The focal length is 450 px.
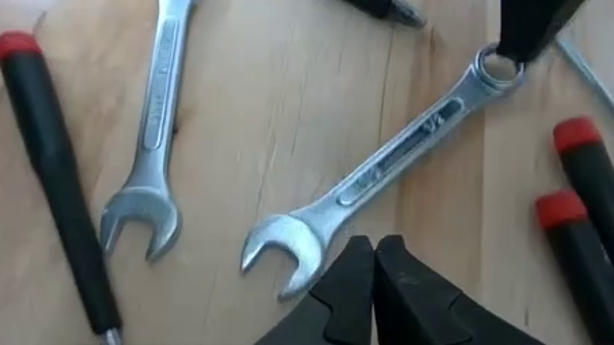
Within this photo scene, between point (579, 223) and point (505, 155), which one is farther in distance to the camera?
point (505, 155)

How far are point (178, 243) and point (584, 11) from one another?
0.188 m

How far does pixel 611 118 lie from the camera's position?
0.532 ft

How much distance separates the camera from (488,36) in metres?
0.177

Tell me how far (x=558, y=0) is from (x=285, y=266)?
11.5 cm

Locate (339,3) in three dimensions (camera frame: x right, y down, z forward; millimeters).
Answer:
(14, -70, 184)

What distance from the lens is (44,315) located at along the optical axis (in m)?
0.138

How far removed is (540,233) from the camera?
0.478ft

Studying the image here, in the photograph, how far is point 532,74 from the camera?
0.558 ft

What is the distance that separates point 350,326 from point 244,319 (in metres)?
0.081

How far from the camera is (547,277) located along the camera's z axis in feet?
0.460

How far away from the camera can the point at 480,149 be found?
0.158 meters

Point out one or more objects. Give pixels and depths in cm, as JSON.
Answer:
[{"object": "silver wrench", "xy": [372, 171], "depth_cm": 15.2}, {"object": "bench", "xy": [277, 82], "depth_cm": 16.9}]

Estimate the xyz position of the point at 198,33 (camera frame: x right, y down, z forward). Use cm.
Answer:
(-4.2, -5.4, 17.8)

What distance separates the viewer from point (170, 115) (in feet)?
0.531

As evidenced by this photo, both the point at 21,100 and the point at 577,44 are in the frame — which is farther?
the point at 577,44

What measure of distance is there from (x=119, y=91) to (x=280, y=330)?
13.4cm
